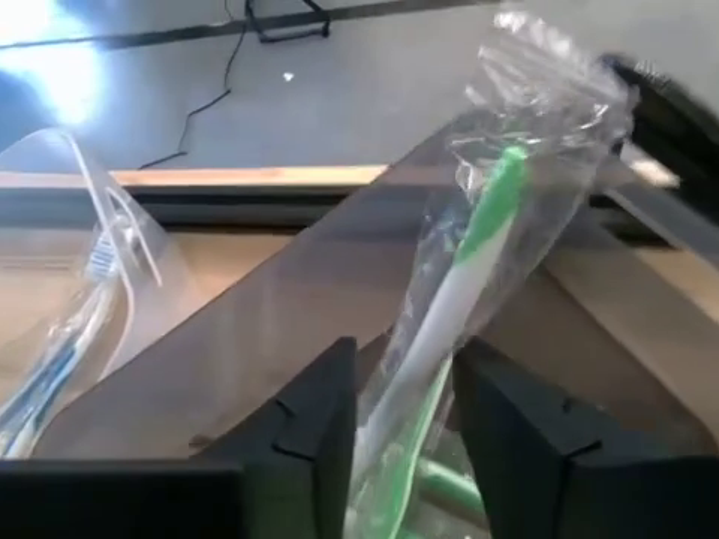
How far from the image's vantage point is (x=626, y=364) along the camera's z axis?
6.82 inches

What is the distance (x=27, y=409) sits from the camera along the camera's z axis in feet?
0.76

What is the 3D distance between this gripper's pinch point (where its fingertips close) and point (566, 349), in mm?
100

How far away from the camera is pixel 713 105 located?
1118mm

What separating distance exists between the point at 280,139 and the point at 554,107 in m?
1.44

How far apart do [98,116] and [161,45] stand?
15.09 inches

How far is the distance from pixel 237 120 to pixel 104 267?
4.843 ft

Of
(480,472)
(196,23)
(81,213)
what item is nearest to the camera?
(480,472)

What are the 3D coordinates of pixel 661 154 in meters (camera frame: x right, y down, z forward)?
(0.114, -0.044, 0.181)

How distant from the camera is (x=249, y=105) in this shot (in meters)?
1.62

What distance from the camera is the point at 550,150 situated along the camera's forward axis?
13.7cm

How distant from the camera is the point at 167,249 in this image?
0.27 m

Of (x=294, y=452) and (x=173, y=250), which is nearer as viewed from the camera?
(x=294, y=452)

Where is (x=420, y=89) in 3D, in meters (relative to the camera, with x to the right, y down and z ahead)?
(0.178, -0.531, 1.420)

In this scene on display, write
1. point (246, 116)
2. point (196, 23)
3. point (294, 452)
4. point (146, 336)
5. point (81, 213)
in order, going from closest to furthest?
1. point (294, 452)
2. point (146, 336)
3. point (81, 213)
4. point (246, 116)
5. point (196, 23)

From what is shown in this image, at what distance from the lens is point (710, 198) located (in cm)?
17.6

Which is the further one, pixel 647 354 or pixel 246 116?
pixel 246 116

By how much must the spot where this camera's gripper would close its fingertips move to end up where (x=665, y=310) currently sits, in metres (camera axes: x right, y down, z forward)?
(0.098, -0.003, 0.062)

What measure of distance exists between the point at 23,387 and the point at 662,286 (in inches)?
11.47

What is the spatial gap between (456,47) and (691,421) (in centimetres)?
149.4

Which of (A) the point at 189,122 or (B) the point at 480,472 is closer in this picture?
(B) the point at 480,472

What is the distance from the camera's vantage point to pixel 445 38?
1483 millimetres

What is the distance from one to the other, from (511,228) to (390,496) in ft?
0.28

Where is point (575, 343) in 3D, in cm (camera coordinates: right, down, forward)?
(8.2, 2.8, 18.3)

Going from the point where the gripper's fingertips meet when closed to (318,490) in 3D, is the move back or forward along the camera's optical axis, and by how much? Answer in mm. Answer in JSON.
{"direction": "back", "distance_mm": 47}

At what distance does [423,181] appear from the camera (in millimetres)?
159

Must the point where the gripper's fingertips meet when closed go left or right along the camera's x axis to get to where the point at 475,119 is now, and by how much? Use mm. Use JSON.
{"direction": "right", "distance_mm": 24}
